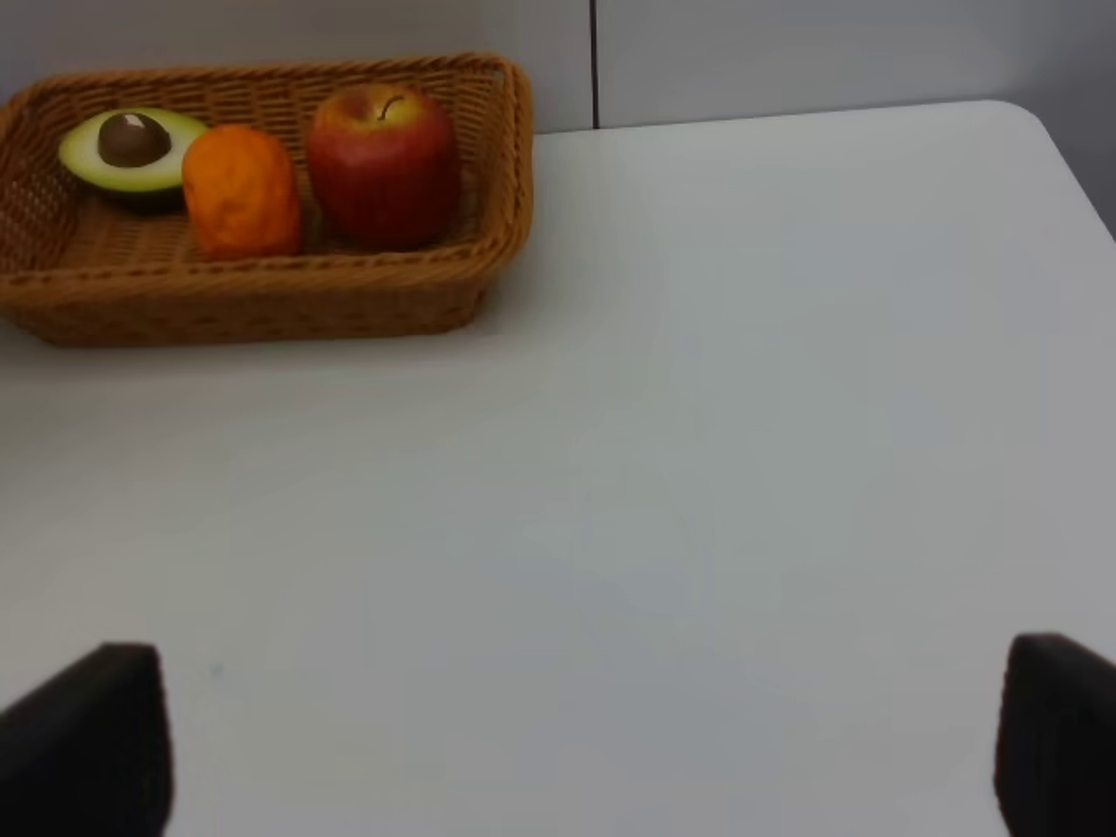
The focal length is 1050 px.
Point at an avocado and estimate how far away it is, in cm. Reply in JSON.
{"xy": [126, 149], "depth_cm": 58.2}
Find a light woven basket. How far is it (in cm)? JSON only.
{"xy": [496, 210], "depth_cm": 54.0}
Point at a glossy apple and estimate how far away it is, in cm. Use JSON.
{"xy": [386, 166], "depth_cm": 53.3}
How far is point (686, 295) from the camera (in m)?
0.564
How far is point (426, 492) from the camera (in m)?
0.479
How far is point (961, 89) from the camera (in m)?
0.668
